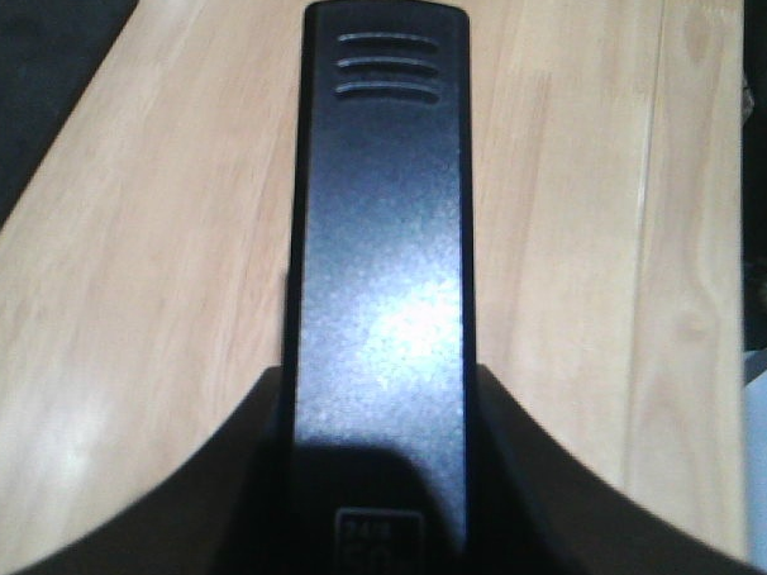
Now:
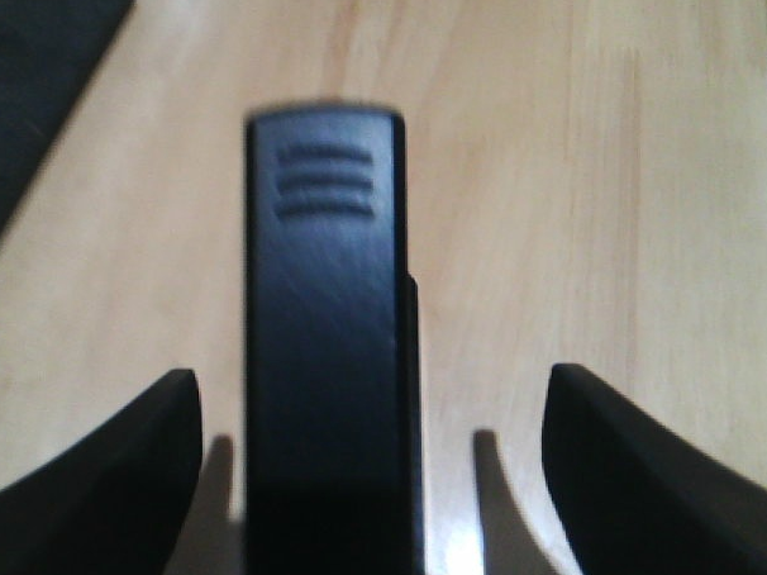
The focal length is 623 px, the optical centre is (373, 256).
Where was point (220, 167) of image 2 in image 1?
[205, 146]
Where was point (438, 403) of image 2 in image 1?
hidden
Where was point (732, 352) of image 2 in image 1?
[587, 313]
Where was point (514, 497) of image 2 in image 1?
hidden
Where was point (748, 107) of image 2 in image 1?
[629, 127]
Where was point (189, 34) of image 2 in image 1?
[183, 30]
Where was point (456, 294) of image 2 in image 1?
hidden
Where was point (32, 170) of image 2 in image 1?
[46, 137]
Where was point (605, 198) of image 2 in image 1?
[509, 192]
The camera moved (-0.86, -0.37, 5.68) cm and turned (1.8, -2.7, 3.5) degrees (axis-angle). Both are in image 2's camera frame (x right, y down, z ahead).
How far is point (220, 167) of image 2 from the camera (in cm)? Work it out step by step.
Same point in image 1: (205, 146)
Lens distortion: small
Without the rotation = (205, 146) rotated by (-1.8, 2.7, -3.5) degrees = (231, 177)
Parallax in x = 231 - 220 = 11 px
Pixels from centre = 231 - 373 = -142 px
Depth = (focal length * move right - pixels from centre * move ahead) / parallax = (623 * (-0.86) - (-142) * 5.68) / 11 = (-535.78 - (-806.56)) / 11 = 270.78 / 11 = 24.6 cm
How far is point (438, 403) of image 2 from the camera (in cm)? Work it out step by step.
Same point in image 1: hidden, so can't triangulate
Depth by eye: about 18.7 cm
